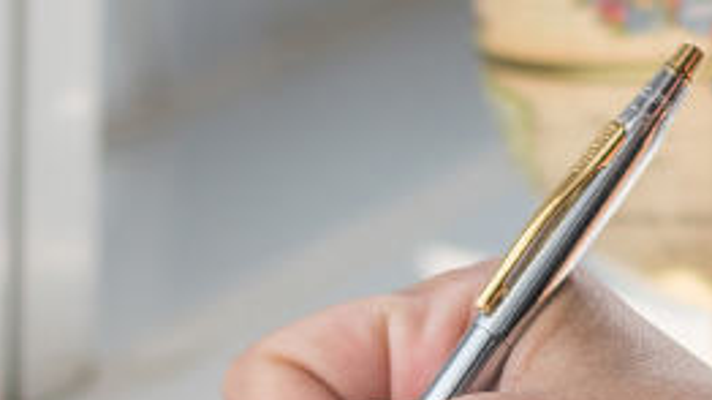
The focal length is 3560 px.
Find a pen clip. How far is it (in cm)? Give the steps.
Pixel: (553, 213)
Edges: (474, 311), (620, 123)
Size in pixels = √((620 − 474)² + (311 − 123)²) = 238 px
True size ≈ 3.5 cm
Depth = focal length × true size / size in pixels = 3560 × 3.5 / 238 = 52.4 cm
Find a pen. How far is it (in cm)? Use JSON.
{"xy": [460, 374], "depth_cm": 52.7}
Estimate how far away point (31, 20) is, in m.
0.70
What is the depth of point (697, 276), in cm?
70.2
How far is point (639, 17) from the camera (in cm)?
67.1
